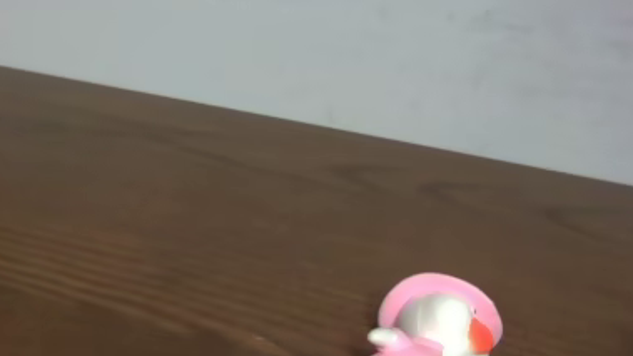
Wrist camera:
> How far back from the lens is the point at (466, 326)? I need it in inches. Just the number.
11.5
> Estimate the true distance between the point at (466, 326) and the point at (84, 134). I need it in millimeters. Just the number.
408
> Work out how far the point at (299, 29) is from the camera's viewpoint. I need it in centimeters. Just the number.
58.3
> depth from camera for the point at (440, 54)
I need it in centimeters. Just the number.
57.4
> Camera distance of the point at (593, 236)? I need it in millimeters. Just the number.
499
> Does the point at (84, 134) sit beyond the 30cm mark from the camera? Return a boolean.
true
